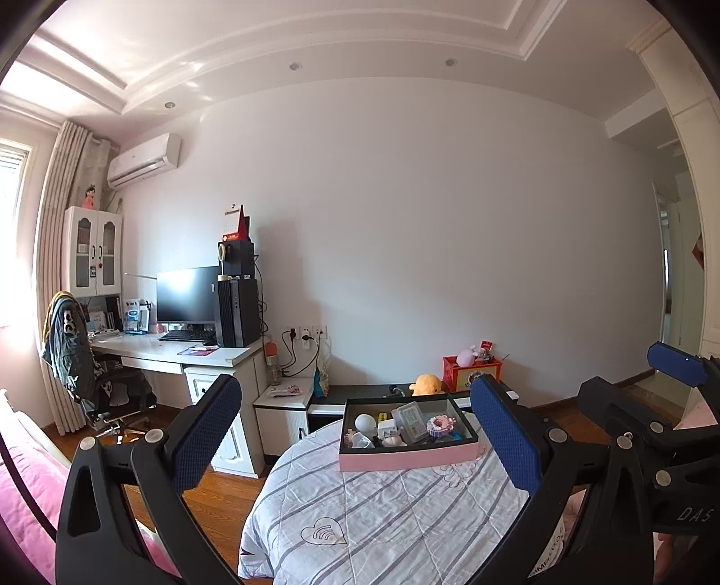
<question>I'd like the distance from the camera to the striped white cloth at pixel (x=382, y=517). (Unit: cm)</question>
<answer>Close to 33.6 centimetres.</answer>
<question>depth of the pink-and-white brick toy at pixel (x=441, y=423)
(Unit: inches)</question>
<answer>The pink-and-white brick toy at pixel (x=441, y=423) sits about 21.5 inches away.</answer>
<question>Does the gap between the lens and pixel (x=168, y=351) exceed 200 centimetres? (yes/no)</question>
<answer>No.</answer>
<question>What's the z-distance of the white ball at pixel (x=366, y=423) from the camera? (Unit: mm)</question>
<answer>559 millimetres from the camera.</answer>
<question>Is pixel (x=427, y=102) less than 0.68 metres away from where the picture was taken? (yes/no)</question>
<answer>No.</answer>
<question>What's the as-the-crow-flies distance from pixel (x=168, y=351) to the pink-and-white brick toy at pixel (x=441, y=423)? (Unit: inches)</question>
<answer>I get 57.9 inches.</answer>
